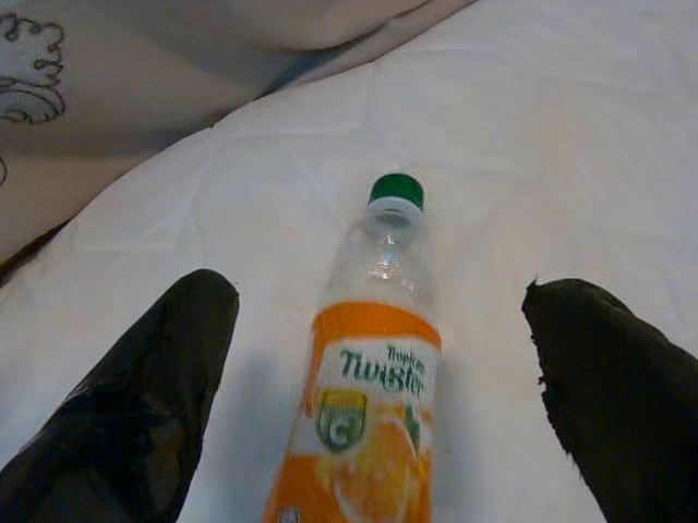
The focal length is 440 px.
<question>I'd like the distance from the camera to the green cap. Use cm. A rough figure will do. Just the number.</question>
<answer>25</answer>
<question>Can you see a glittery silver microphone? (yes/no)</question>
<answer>No.</answer>
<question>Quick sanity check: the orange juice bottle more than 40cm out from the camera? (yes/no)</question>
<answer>No.</answer>
